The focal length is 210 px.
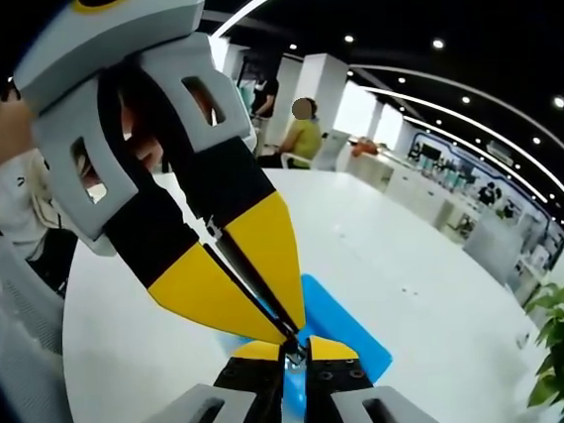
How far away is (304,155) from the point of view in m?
1.827

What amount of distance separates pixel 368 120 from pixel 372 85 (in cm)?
94.8

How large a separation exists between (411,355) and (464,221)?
15.234 ft

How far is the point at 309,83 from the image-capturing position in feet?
11.026

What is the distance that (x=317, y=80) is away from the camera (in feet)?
10.586

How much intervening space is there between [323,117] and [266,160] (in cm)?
247.4

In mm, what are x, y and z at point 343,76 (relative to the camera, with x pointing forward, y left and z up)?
(3376, -1147, 2685)

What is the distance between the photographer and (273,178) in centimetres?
75.7

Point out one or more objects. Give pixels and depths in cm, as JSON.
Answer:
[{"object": "tweezers", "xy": [252, 279], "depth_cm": 6.4}]

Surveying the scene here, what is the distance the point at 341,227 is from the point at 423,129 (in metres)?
6.083

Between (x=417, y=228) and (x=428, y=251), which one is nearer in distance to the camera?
(x=428, y=251)

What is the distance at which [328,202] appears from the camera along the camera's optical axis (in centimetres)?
67.1

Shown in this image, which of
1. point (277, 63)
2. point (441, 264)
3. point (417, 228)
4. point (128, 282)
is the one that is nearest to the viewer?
point (128, 282)

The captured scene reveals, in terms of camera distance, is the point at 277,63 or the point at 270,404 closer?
the point at 270,404

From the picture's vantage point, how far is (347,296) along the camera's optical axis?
0.321 m

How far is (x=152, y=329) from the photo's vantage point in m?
0.196

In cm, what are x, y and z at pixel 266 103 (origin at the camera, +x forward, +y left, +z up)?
(221.3, 19.0, 126.2)

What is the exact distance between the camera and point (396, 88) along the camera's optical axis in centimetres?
362.7
